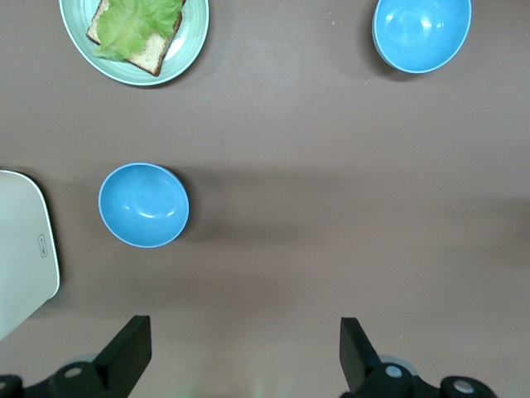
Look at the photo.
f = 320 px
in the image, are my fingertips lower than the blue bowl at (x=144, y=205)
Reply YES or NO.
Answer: YES
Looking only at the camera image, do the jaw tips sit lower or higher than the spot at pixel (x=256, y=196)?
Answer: lower
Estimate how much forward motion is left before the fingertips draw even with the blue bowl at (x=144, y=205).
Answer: 37.8 centimetres
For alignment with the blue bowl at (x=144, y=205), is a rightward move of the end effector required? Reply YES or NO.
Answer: NO
